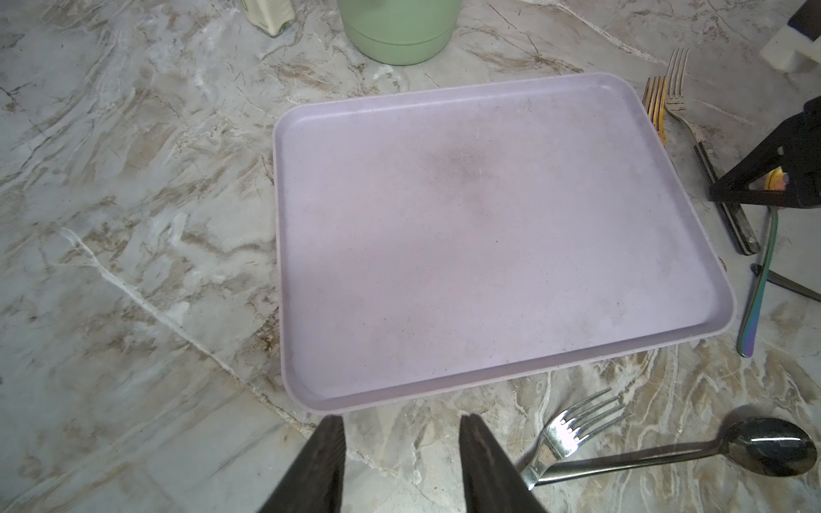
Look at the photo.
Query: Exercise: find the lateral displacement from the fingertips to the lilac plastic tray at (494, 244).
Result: 7.9 centimeters right.
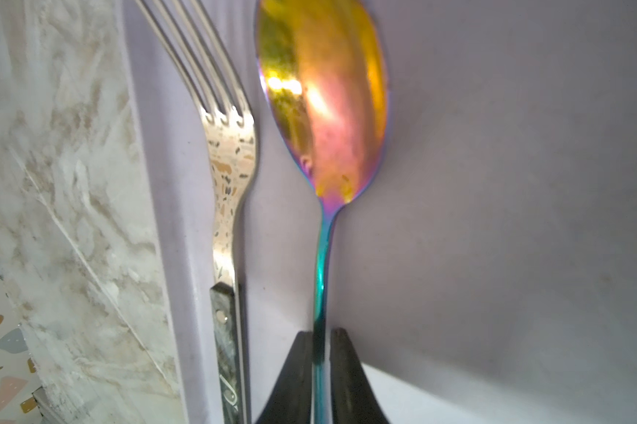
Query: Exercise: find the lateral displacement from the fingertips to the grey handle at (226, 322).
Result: 4.2 centimeters left.
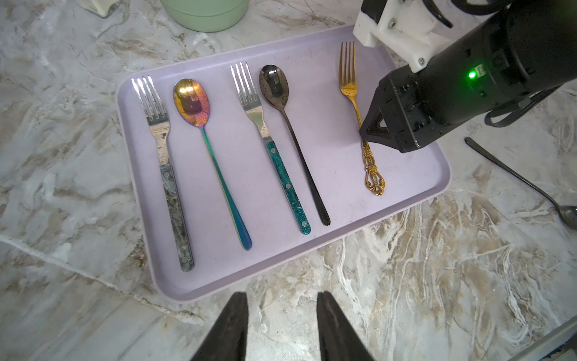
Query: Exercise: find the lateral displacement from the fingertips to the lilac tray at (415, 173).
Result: 17.7 centimeters right.
